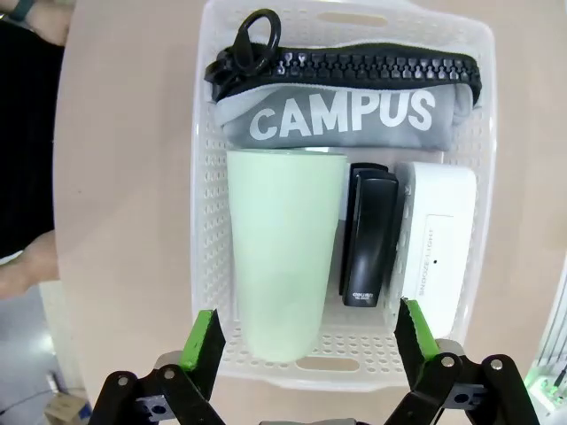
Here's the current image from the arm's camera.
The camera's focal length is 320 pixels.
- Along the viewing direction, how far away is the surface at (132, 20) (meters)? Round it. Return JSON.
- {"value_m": 0.25}
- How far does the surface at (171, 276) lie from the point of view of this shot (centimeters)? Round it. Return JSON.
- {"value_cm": 31}
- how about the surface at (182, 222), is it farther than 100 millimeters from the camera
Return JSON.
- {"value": true}
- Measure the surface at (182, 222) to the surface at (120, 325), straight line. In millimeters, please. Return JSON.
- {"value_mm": 165}
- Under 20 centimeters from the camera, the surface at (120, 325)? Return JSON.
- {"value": false}
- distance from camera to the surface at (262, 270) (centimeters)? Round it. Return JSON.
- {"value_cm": 19}
